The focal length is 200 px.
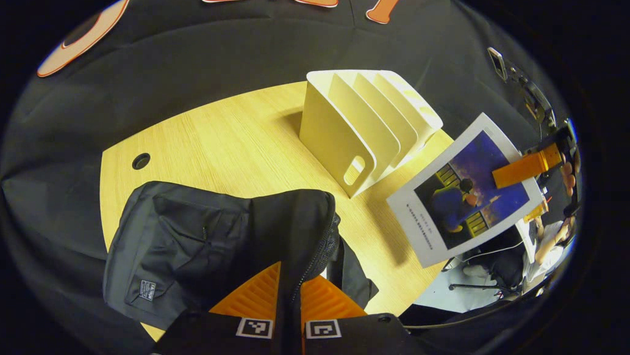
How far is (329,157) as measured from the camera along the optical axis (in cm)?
42.0

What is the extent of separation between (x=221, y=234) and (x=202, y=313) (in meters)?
0.24

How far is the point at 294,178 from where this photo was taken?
1.371 ft

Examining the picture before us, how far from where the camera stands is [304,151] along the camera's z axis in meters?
0.47

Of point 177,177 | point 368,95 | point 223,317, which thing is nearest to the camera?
point 223,317

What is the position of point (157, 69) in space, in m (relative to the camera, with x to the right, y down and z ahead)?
(-0.354, -0.309, 0.278)

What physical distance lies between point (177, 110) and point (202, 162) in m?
0.24

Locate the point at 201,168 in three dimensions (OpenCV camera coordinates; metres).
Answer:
(-0.249, -0.025, 0.378)

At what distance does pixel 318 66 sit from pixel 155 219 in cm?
73.4

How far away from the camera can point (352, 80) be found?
434 mm

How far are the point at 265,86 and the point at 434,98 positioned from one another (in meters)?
0.94

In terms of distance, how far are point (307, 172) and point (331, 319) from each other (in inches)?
15.06

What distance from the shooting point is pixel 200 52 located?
0.32 metres

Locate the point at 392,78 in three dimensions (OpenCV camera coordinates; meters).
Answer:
(0.239, -0.330, 0.476)

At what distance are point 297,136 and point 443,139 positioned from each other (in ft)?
2.12

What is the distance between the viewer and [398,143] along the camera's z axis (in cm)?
35.1

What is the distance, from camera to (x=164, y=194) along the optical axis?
0.840 ft

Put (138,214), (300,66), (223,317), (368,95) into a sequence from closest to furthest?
1. (223,317)
2. (138,214)
3. (368,95)
4. (300,66)

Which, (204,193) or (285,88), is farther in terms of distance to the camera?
(285,88)

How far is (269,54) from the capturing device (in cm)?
45.8

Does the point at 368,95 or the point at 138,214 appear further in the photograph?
the point at 368,95

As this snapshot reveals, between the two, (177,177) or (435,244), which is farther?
(177,177)

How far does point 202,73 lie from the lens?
1.262ft
